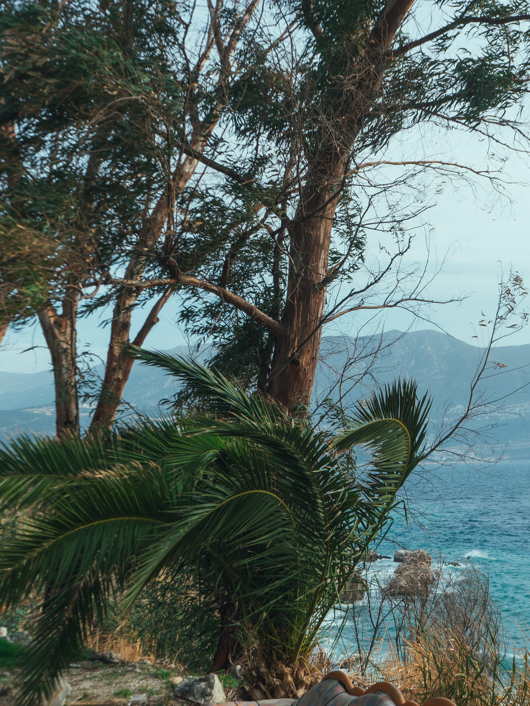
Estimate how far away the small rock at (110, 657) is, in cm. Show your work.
Opposite edges: (89, 658), (125, 659)
Physical span ≈ 35.7 cm
Span in the image = sqrt((125 - 89)^2 + (659 - 658)^2) = 36 px
Focal length ≈ 730 px
Depth = focal length * physical span / span in the image = 730 * 35.7 / 36 = 723.9 cm
